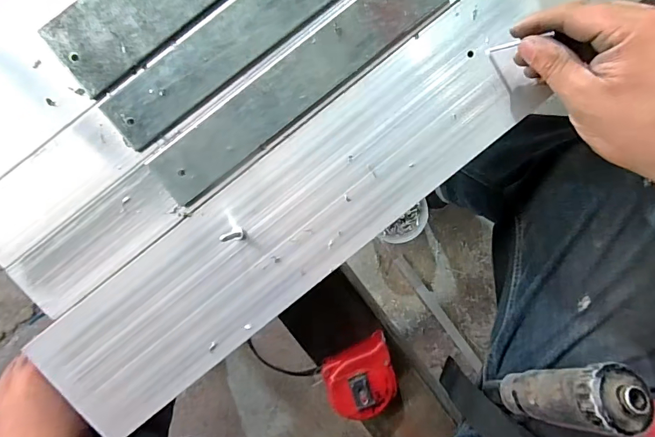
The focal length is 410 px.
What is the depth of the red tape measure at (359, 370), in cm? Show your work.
Opposite edges: (350, 347), (372, 418)
Real size ≈ 7.4 cm
Apparent size = √((372 - 350)² + (418 - 347)²) = 74 px
Distance from the camera = focal length · real size / apparent size = 410 · 7.4 / 74 = 41.0 cm
